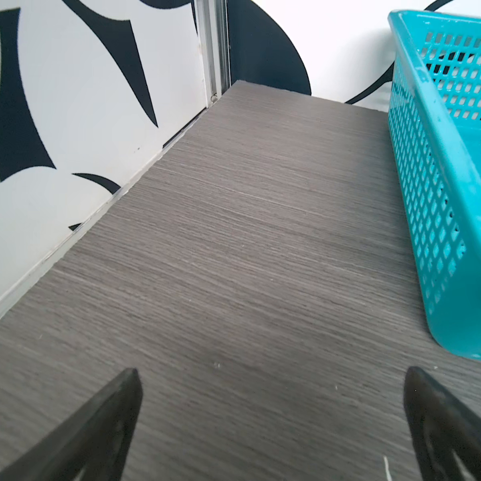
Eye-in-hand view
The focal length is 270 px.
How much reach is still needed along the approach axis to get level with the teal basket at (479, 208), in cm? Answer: That'd be 4 cm.
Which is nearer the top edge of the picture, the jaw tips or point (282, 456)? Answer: The jaw tips are closer to the top edge than point (282, 456).
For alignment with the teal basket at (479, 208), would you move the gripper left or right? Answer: Right, I think.
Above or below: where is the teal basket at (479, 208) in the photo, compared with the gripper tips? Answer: The teal basket at (479, 208) appears above the gripper tips in the photo.
